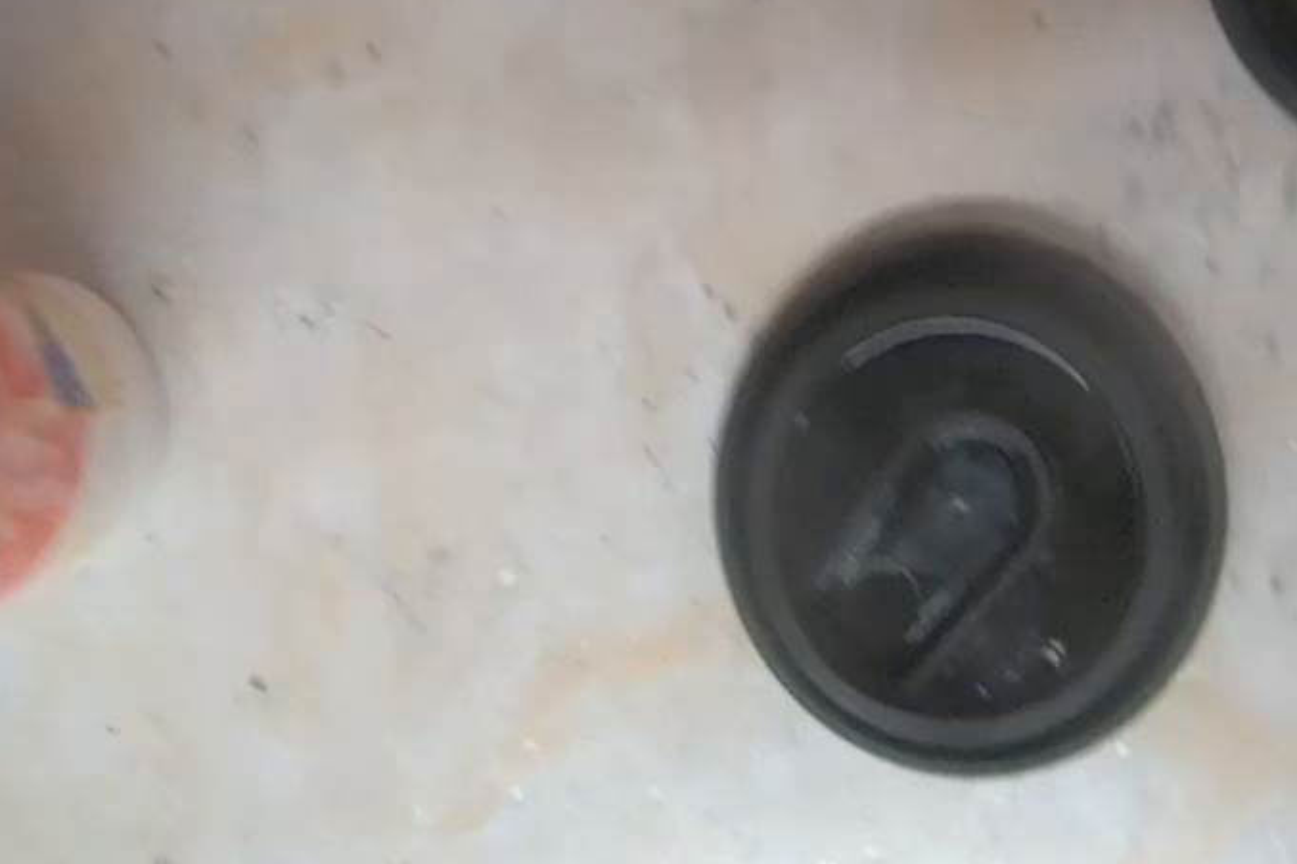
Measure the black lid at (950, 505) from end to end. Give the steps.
True size ≈ 8.6 cm
Edges: (729, 574), (1211, 425)
Size in the image = sqrt((1211 - 729)^2 + (574 - 425)^2) = 505 px
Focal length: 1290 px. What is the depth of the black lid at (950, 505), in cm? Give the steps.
Distance = focal length * true size / size in the image = 1290 * 8.6 / 505 = 22.0 cm
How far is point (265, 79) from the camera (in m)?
0.26
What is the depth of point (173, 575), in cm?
26.4
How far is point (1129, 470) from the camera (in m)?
0.21
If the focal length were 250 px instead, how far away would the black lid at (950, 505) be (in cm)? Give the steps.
Distance = focal length * true size / size in the image = 250 * 8.6 / 505 = 4.3 cm
